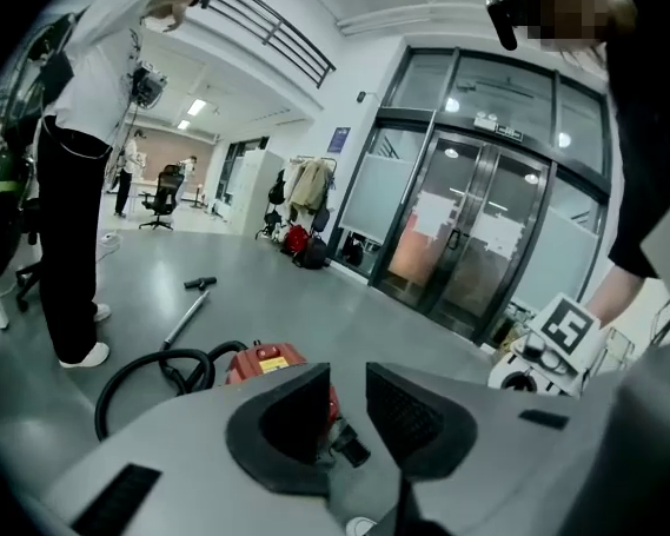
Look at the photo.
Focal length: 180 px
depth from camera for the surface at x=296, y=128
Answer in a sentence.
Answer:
The depth is 3.18 metres.
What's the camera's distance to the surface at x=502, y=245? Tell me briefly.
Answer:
Looks like 1.62 metres.
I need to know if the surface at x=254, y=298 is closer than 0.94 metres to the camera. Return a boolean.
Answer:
false
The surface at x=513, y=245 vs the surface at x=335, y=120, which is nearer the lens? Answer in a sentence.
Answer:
The surface at x=513, y=245 is closer.
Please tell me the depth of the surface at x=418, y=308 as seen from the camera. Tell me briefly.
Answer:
About 2.26 metres.
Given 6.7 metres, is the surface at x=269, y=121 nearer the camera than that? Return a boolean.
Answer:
true
